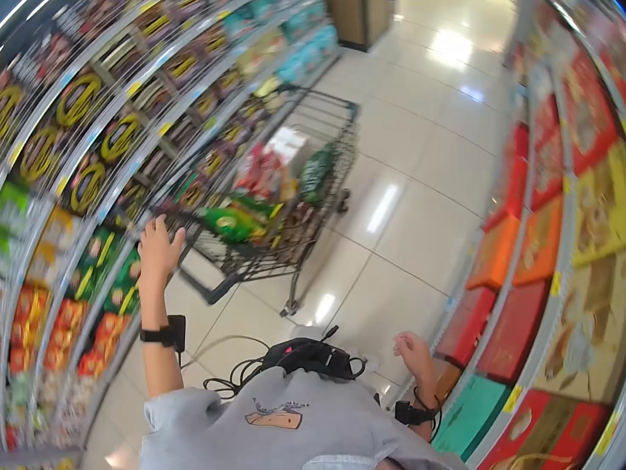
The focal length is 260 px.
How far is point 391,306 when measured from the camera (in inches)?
64.98

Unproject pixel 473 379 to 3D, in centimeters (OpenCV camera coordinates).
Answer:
(64.8, 56.2, 78.6)

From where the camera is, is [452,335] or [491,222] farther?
[491,222]

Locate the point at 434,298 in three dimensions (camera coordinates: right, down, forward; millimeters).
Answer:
(789, 401, 1543)

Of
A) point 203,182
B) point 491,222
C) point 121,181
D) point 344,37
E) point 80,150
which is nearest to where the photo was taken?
point 80,150

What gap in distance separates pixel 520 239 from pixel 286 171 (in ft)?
3.72

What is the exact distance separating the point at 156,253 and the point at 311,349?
361mm

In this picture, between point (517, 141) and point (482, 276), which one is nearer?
point (482, 276)

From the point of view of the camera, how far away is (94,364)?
4.325ft

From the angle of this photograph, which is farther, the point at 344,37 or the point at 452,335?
the point at 344,37

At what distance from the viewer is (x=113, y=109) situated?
86.0cm

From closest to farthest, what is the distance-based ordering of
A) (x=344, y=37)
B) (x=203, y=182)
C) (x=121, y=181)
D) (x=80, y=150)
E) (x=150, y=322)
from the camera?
1. (x=150, y=322)
2. (x=80, y=150)
3. (x=121, y=181)
4. (x=203, y=182)
5. (x=344, y=37)

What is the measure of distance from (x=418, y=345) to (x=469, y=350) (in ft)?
2.26

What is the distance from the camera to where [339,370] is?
0.53 metres

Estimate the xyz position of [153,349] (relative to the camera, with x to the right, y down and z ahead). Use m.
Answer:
(-0.253, 0.186, 0.339)

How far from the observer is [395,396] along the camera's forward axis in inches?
51.71

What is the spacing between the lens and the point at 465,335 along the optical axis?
1.03 m

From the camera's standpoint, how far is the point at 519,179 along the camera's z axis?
118.4cm

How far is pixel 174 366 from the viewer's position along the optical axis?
0.36 m

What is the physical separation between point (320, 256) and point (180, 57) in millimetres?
1376

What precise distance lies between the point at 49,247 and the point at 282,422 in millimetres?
1462

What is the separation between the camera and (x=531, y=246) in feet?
2.77

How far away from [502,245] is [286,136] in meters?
1.19
